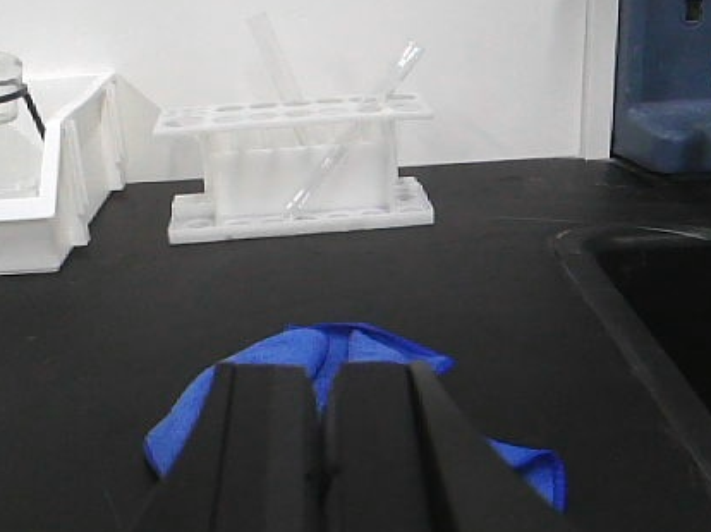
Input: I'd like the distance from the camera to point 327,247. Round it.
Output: around 67 centimetres
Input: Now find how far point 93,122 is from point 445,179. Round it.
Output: around 33 centimetres
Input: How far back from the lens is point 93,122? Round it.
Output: around 74 centimetres
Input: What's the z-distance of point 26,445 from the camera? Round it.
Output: around 45 centimetres
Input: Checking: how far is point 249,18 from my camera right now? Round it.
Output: around 78 centimetres
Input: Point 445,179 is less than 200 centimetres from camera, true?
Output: yes
